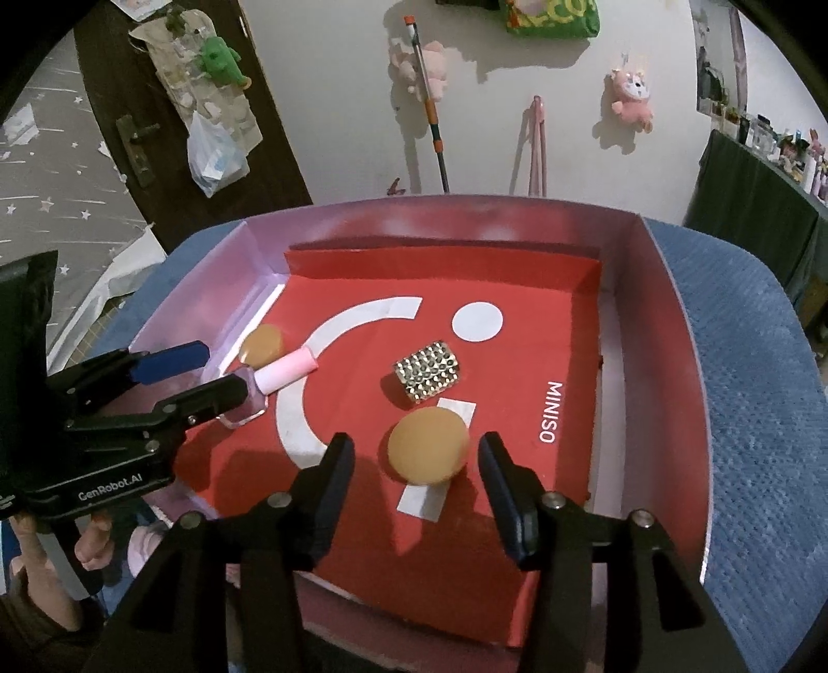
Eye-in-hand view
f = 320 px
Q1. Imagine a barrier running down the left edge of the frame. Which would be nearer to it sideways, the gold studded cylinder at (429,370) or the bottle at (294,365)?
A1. The bottle.

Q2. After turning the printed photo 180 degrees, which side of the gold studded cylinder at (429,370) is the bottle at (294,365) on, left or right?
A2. Right.

